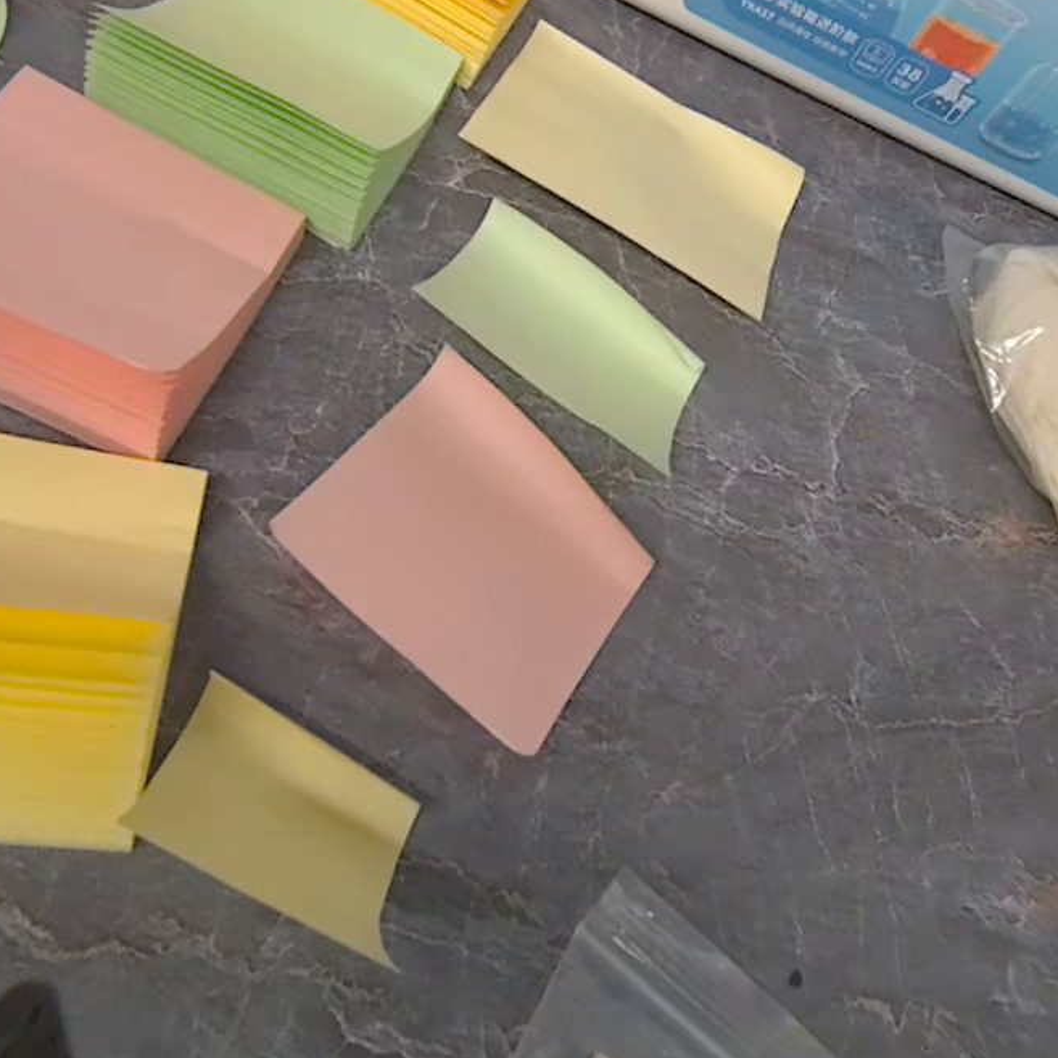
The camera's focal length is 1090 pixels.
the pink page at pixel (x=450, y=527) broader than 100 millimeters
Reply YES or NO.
NO.
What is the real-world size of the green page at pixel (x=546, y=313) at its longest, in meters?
About 0.078 meters, I think.
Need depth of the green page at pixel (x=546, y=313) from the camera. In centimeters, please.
Somewhere near 31.9 centimeters.
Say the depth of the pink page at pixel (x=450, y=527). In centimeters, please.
About 27.4 centimeters from the camera.
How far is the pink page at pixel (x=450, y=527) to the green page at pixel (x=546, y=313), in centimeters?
Around 7.4 centimeters, point to point.
